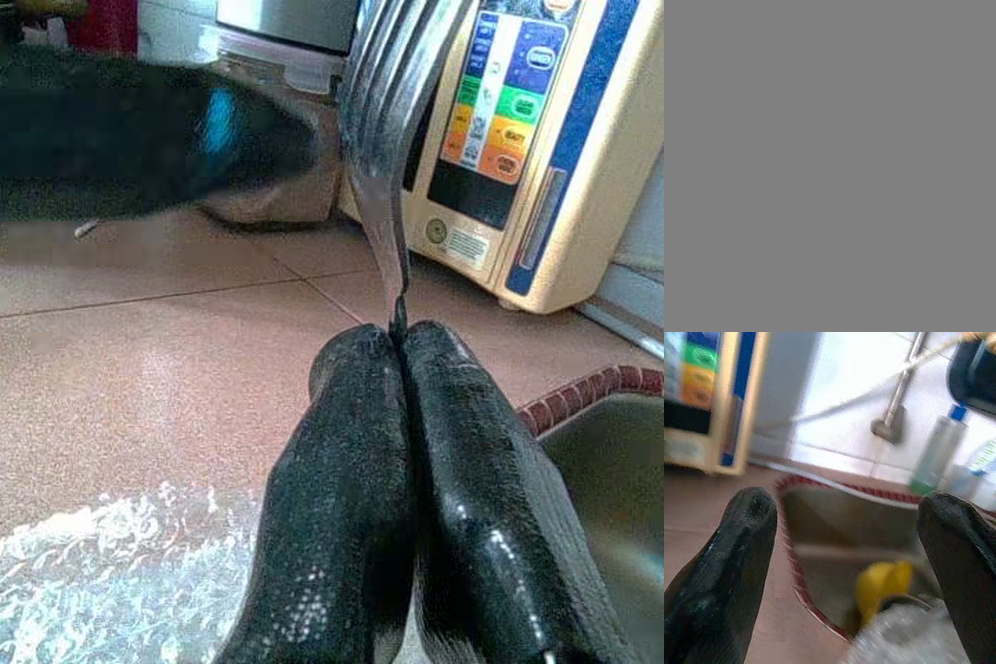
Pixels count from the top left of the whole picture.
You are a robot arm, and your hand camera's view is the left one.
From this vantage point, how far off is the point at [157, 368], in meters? 0.277 m.
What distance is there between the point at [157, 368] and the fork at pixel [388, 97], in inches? About 8.6 in, straight-line.
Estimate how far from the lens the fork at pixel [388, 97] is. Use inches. The fork at pixel [388, 97] sits about 3.4 in away.
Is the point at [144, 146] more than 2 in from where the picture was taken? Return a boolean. true
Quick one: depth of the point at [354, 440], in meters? Estimated at 0.063 m.
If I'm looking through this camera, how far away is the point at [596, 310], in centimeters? I'd say 43.7 cm.
